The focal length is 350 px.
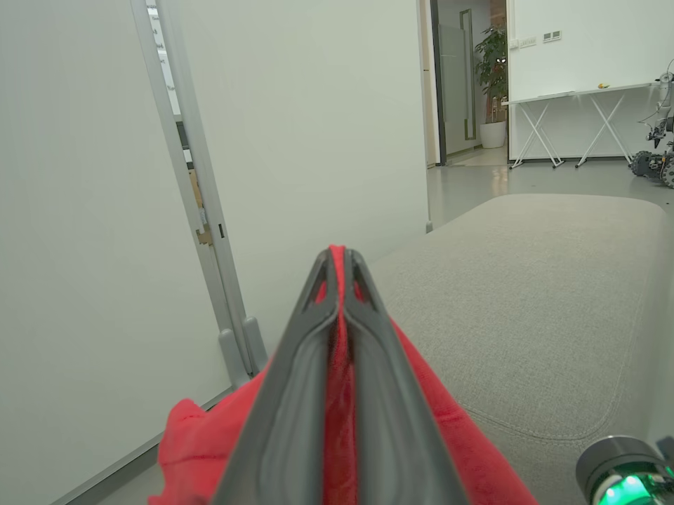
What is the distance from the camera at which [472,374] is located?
453 millimetres

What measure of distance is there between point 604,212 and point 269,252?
0.921 m

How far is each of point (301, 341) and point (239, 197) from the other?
82.1 centimetres

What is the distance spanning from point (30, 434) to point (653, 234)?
1387 mm

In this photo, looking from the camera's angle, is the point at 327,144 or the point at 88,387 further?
the point at 327,144

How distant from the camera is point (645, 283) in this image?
620mm

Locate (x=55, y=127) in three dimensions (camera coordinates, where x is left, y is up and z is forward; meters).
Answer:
(0.493, 0.220, 0.570)

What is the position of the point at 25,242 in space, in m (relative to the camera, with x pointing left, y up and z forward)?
(0.535, 0.017, 0.562)

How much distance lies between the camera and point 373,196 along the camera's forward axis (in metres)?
1.216

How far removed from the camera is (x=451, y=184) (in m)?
3.483

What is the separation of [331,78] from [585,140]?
3.465 metres

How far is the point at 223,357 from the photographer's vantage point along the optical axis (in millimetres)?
878

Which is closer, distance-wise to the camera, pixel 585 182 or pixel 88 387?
pixel 88 387

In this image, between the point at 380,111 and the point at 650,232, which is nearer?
the point at 650,232

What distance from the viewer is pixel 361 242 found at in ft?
3.931

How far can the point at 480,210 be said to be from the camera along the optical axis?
1.096 m

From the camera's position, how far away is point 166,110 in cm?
70.0
